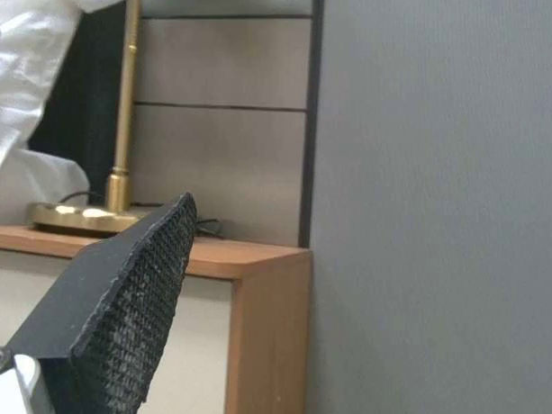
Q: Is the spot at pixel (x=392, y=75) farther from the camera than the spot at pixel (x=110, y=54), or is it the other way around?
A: spot at pixel (x=110, y=54)
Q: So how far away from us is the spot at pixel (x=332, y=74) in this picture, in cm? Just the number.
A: 73.1
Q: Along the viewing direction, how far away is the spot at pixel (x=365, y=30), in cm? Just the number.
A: 71.3
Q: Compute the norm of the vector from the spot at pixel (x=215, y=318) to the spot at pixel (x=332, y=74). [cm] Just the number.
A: 39.3
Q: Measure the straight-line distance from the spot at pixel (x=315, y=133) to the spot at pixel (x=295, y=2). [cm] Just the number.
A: 17.9
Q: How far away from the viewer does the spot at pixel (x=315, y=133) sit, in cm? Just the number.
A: 73.9
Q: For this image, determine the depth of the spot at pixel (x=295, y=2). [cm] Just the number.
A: 75.9
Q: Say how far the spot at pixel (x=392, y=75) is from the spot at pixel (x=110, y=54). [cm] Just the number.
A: 50.2
